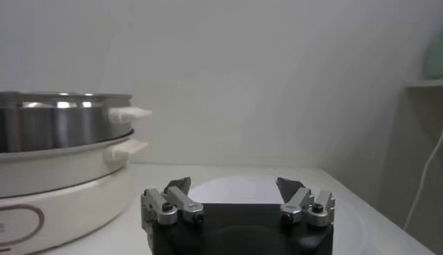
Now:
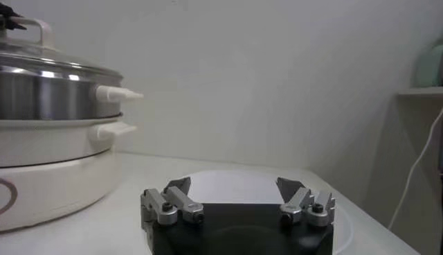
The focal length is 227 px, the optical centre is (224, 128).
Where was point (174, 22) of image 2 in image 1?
[177, 32]
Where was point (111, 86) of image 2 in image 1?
[121, 108]
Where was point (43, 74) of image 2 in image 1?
[58, 105]
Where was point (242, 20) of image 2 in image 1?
[244, 25]
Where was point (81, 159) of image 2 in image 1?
[98, 179]
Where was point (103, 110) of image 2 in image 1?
[116, 131]
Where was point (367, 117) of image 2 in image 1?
[377, 112]
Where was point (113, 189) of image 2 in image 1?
[130, 202]
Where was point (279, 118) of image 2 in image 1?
[287, 120]
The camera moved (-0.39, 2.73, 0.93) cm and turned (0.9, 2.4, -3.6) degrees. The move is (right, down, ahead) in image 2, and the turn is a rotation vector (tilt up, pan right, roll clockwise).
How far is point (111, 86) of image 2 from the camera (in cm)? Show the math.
Same point in image 1: (121, 108)
Lens distortion: small
With the camera's turn undone = (121, 108) rotated by (-0.9, -2.4, 3.6) degrees = (111, 104)
Shift in y = 104 - 86 = 18 px
Pixels from centre = 104 - 128 = -24 px
Depth = (focal length * move down - pixels from centre * move ahead) / shift = (227 * 2.73 - (-24) * 0.93) / 18 = (619.71 - (-22.32)) / 18 = 642.03 / 18 = 35.7 cm
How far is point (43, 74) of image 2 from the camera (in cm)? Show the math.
Same point in image 1: (58, 105)
Lens distortion: small
With the camera's turn undone = (58, 105) rotated by (-0.9, -2.4, 3.6) degrees = (45, 97)
Shift in y = 97 - 74 = 23 px
Pixels from centre = 97 - 128 = -31 px
Depth = (focal length * move down - pixels from centre * move ahead) / shift = (227 * 2.73 - (-31) * 0.93) / 23 = (619.71 - (-28.83)) / 23 = 648.54 / 23 = 28.2 cm
